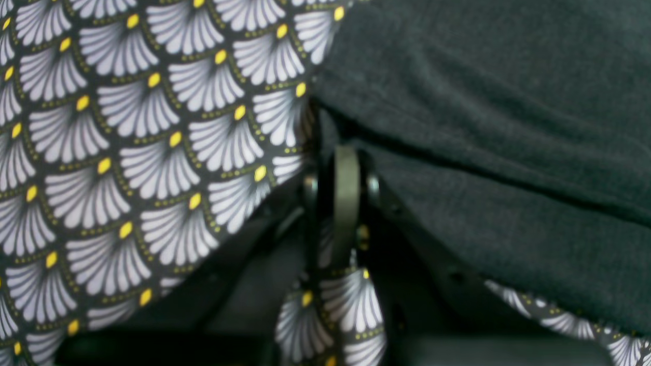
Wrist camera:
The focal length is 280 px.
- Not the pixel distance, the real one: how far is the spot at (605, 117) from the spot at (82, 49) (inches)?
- approx. 9.3 inches
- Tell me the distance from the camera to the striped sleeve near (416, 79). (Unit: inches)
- not in frame
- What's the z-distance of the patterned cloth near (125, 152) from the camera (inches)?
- approx. 4.4 inches
